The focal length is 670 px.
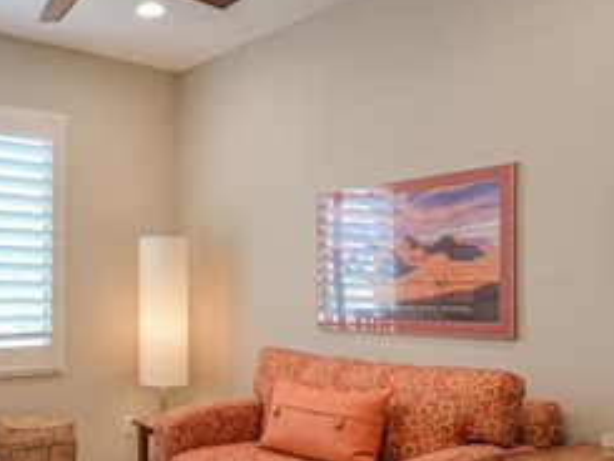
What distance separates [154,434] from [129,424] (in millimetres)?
1227

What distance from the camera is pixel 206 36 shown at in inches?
163

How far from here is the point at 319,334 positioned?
3768mm

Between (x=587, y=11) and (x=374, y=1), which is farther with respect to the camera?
(x=374, y=1)

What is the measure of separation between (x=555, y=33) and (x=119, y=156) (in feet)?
8.29

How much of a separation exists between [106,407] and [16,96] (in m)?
2.04

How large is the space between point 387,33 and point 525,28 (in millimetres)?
675

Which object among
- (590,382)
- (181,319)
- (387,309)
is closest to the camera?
(590,382)

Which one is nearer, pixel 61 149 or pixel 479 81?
pixel 479 81

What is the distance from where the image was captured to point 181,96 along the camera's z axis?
15.6 ft

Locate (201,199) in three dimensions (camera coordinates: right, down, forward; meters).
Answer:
(-0.74, -0.21, 4.53)

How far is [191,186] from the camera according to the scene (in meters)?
4.60

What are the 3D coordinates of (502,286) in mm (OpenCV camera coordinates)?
(763, 254, 3116)

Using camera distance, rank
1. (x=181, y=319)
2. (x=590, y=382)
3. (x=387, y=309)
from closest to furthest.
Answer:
(x=590, y=382), (x=387, y=309), (x=181, y=319)

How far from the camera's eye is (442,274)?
330 centimetres

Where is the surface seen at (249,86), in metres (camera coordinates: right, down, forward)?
(-0.40, -0.87, 4.29)

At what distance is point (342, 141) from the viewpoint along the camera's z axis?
376cm

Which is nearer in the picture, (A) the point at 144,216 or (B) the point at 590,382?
(B) the point at 590,382

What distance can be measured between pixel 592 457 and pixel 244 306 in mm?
2099

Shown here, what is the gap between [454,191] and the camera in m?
3.28

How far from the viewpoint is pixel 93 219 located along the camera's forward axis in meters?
4.17

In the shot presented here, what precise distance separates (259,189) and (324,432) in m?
1.72

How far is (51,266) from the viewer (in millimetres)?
3903
